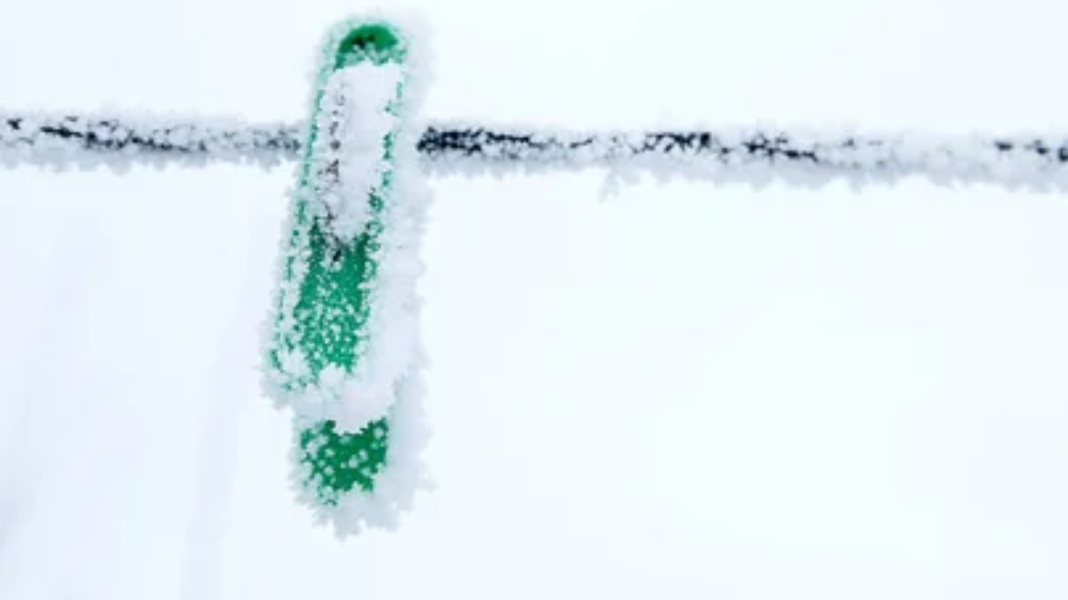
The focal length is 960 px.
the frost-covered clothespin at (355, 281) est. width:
0.020 metres
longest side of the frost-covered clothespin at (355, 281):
0.078 metres
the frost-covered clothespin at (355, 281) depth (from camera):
0.146 metres
